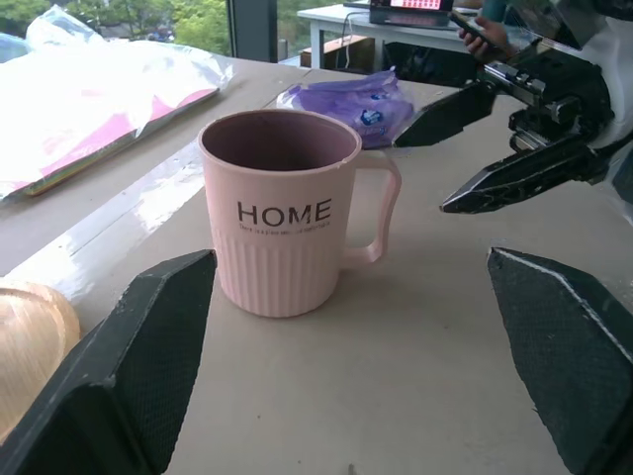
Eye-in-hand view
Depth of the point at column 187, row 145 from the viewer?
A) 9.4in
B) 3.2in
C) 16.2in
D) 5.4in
C)
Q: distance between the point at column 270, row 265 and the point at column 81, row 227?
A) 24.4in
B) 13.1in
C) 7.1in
C)
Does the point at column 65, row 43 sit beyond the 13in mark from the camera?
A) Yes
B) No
A)
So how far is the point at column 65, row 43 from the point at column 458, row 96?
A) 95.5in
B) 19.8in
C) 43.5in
B)
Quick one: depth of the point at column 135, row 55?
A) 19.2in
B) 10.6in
A)
